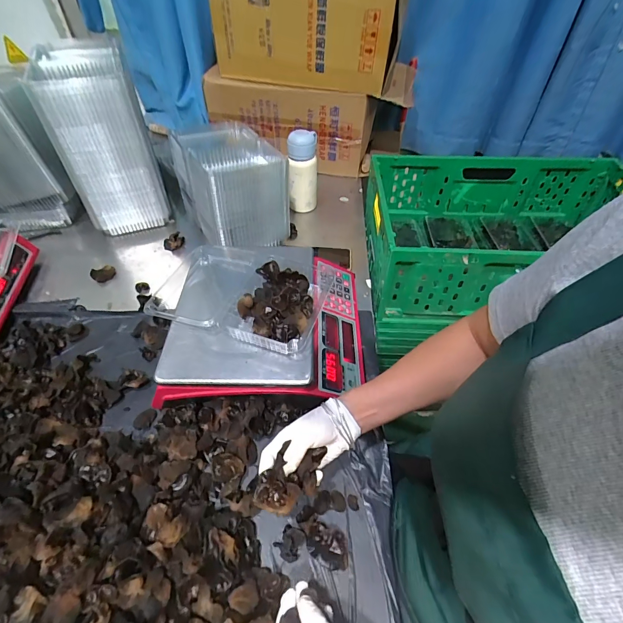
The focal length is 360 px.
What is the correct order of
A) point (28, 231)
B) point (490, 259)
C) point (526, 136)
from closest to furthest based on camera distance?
1. point (490, 259)
2. point (28, 231)
3. point (526, 136)

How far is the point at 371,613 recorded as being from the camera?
0.413 meters

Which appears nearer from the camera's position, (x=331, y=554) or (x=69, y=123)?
(x=331, y=554)

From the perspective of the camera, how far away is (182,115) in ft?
3.884

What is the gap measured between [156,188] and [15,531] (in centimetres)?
70.0

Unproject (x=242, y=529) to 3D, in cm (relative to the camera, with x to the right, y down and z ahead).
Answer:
(-8.7, 27.7, 45.3)

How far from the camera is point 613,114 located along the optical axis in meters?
1.140

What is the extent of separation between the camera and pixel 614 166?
2.830 ft

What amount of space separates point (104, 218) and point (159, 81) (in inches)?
27.58

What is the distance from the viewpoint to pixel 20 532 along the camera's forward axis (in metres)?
0.404

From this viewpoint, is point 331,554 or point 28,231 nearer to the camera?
point 331,554

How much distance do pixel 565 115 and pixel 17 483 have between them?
5.305 feet

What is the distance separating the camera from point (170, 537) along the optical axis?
40.0cm

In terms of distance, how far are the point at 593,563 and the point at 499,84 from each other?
1304 mm

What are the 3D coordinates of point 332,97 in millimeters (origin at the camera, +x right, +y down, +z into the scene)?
(54, -544, 907)

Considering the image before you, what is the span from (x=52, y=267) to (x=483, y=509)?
3.124ft

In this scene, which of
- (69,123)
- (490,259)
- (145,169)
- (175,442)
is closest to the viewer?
(175,442)

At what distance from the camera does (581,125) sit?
1172 millimetres

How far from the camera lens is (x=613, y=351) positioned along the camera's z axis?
8.29 inches

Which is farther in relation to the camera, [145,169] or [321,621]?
[145,169]

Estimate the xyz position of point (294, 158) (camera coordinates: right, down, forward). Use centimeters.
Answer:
(-4.1, -36.9, 86.0)

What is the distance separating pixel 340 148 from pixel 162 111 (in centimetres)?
74.9

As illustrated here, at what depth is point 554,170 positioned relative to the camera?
0.895 metres
